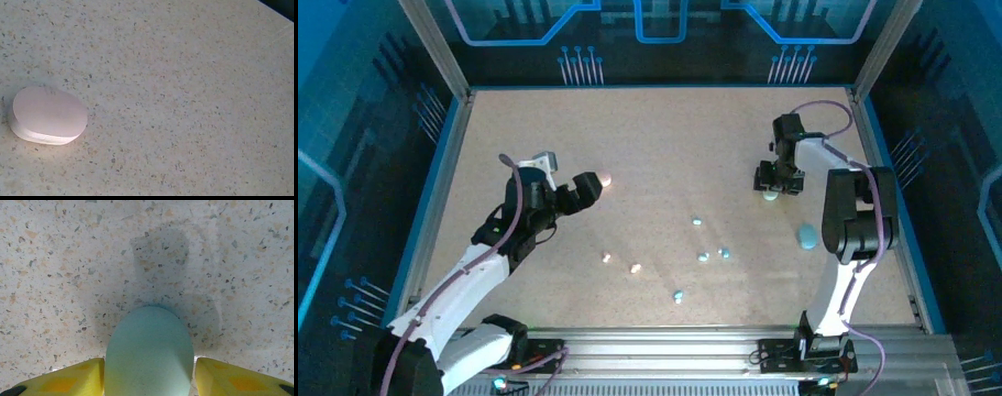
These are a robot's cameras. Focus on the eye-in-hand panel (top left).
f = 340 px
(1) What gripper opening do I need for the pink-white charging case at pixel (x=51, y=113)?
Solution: 5.9 centimetres
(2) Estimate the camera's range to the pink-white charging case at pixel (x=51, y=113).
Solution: 25.3 centimetres
